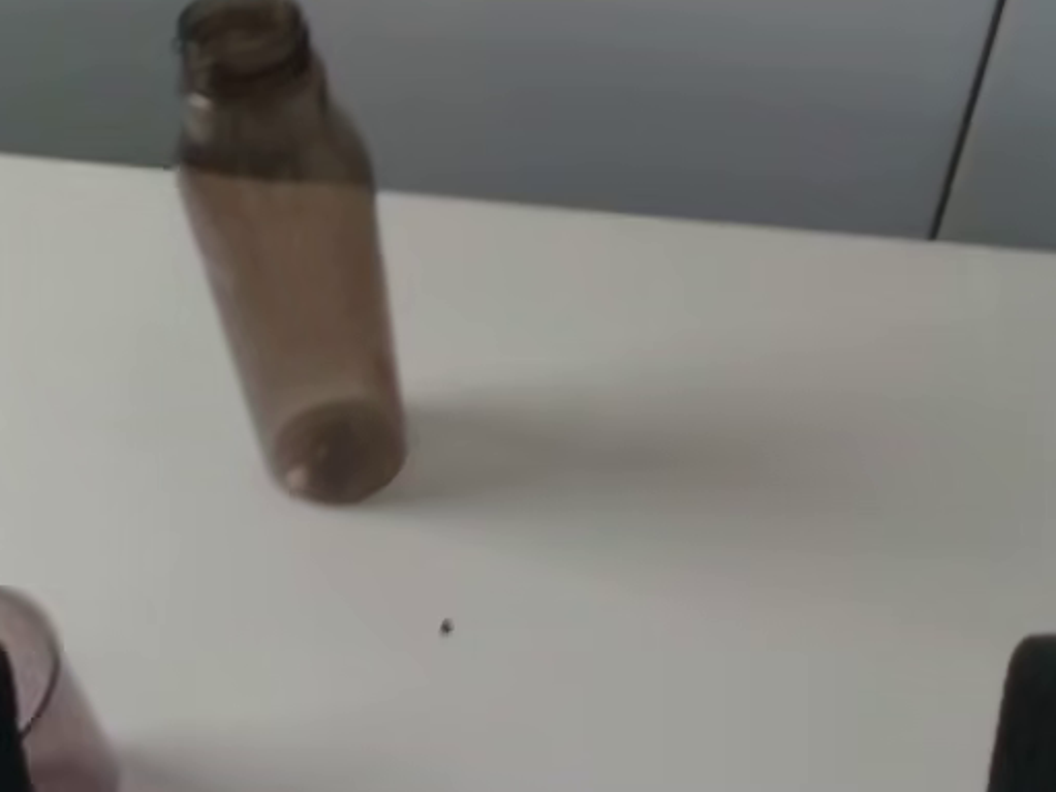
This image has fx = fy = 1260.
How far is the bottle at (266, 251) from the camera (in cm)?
41.5
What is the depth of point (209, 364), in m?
0.565
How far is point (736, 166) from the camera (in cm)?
76.3
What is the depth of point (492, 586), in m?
0.479
